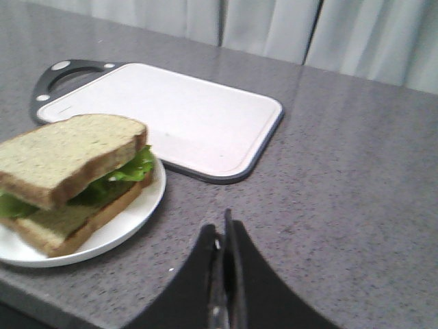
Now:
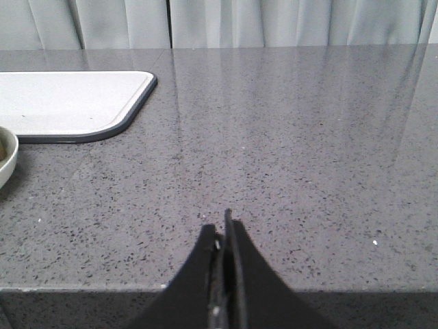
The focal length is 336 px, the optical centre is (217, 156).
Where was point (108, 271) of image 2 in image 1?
out of view
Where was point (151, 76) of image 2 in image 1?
[279, 108]
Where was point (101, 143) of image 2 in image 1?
[226, 188]
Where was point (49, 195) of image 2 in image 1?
[180, 241]
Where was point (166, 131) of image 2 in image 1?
[284, 190]
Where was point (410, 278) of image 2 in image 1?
out of view
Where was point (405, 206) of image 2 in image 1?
out of view
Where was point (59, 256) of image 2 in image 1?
hidden
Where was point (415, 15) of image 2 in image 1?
out of view
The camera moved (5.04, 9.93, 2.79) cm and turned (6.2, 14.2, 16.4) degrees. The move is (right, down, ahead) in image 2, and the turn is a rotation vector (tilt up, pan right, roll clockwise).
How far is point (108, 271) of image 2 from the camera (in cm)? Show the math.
Match in image 1: out of view, so can't triangulate
Depth by eye ~ 20.1 cm
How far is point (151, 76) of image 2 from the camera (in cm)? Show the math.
Match in image 1: (279, 108)
Lens distortion: small
Without the rotation = (279, 108) rotated by (-6.2, -14.2, -16.4) degrees = (185, 141)
Parallax in y = 141 - 76 = 65 px
Pixels from centre = 141 - 156 = -15 px
Depth = (focal length * move down - pixels from centre * move ahead) / parallax = (336 * 9.93 - (-15) * 2.79) / 65 = (3336.48 - (-41.85)) / 65 = 3378.33 / 65 = 52.0 cm
